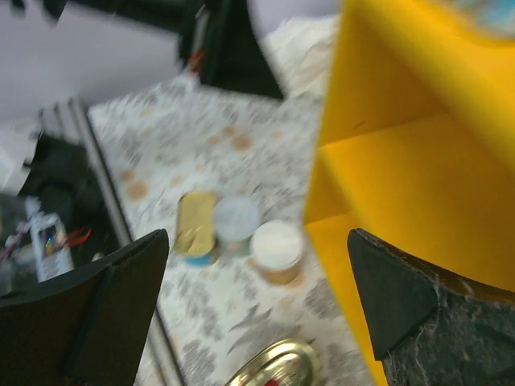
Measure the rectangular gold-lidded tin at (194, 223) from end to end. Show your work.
True size ≈ 10.6 cm
Edge pixels: (194, 264), (195, 190)
Size in pixels = sqrt((195 - 194)^2 + (264 - 190)^2) = 74 px
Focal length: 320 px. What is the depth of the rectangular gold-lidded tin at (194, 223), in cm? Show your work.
Distance = focal length * true size / size in pixels = 320 * 10.6 / 74 = 45.8 cm
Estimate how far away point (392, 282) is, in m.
0.101
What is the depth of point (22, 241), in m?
0.486
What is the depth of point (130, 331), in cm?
10.6
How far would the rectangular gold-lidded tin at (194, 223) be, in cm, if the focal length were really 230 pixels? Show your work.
Distance = focal length * true size / size in pixels = 230 * 10.6 / 74 = 32.9 cm
